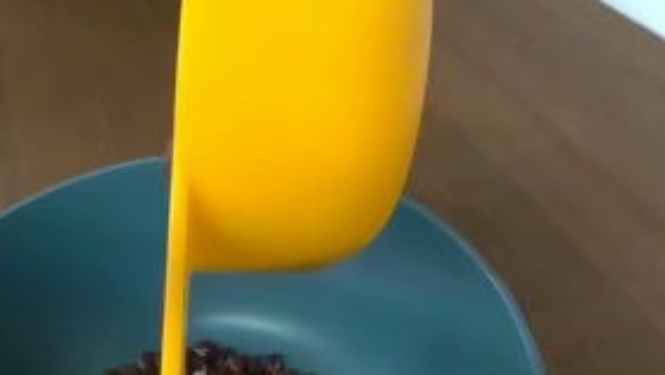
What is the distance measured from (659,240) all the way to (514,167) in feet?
0.24

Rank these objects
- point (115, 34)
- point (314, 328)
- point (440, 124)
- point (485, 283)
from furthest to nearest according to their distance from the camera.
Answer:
point (115, 34) → point (440, 124) → point (314, 328) → point (485, 283)

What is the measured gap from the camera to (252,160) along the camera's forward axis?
0.10 m

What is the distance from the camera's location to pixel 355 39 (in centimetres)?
9.8

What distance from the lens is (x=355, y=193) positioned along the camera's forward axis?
0.10 metres

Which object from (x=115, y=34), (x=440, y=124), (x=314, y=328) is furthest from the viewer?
(x=115, y=34)

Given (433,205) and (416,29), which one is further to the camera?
(433,205)

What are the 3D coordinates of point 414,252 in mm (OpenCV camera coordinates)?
(22, 18, 227)

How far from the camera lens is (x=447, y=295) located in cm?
21.7

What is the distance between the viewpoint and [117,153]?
419mm

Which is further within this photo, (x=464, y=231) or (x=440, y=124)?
(x=440, y=124)

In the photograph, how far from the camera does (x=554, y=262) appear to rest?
1.167 feet

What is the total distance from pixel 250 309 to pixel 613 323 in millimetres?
150

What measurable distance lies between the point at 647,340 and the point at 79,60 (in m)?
0.36

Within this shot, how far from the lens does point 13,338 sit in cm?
23.5

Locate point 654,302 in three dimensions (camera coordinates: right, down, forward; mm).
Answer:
(125, 45, 339)

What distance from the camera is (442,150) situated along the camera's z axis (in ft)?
1.37

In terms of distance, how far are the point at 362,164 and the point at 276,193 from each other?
1.1 cm

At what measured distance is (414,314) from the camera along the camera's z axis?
229 millimetres

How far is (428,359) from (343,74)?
0.14 metres

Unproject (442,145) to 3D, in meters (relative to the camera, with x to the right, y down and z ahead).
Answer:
(0.055, -0.022, 0.419)

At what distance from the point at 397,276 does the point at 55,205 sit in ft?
0.35

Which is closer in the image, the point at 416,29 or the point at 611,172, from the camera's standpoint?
the point at 416,29
